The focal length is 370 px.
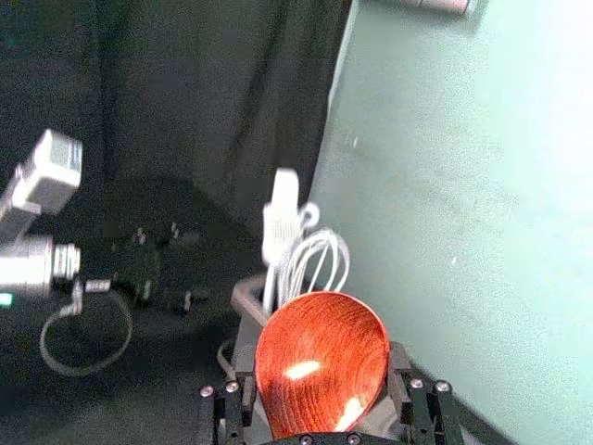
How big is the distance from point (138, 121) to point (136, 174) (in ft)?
0.404

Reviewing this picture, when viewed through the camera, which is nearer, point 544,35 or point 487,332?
point 544,35

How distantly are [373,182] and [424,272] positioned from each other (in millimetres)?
236

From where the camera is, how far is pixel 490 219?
702 mm

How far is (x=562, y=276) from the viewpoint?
0.638m

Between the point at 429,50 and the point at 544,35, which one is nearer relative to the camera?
the point at 544,35

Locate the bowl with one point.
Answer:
(320, 362)

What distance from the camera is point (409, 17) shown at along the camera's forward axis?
0.740 metres

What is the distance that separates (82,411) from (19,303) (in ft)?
0.566

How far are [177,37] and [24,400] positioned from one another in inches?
25.29

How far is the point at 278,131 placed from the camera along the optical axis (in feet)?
2.983

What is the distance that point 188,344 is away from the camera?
45.0 centimetres

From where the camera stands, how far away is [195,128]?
2.709 feet

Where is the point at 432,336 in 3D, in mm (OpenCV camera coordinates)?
(311, 257, 828)

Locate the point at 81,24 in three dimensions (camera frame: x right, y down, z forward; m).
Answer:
(-0.366, -0.339, 0.615)

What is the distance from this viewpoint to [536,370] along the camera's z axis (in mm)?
691

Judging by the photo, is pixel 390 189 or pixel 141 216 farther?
pixel 390 189

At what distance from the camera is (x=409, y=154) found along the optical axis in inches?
31.18
